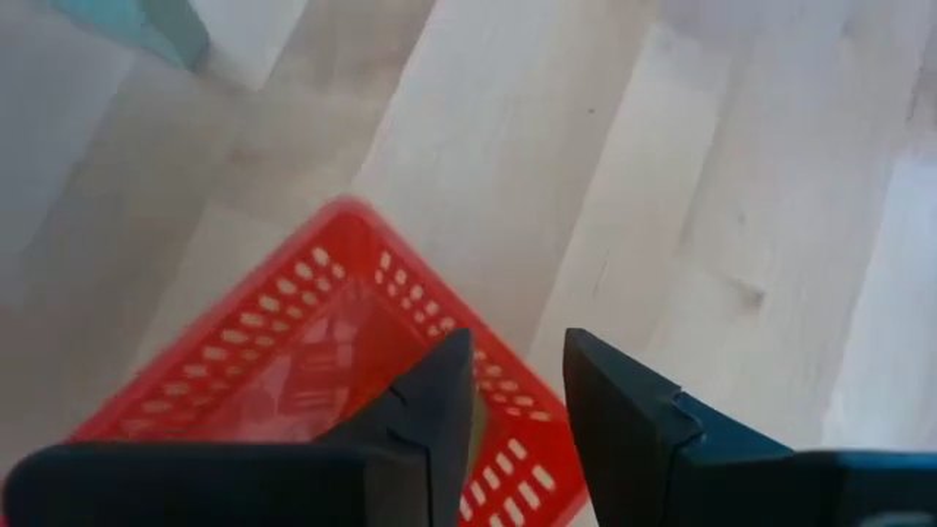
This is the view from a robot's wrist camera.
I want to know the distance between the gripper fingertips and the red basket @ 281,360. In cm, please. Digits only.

11

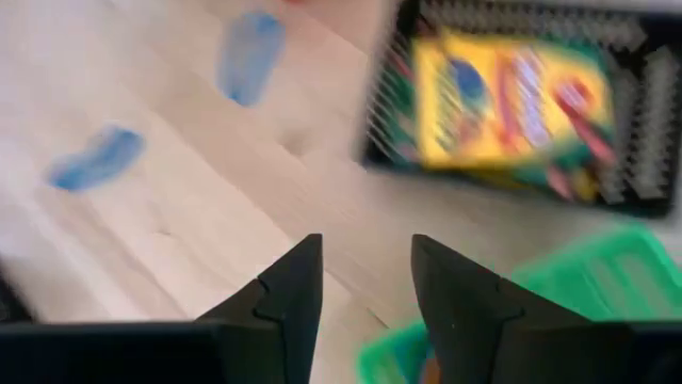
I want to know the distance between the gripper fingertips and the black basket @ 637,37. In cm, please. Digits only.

19

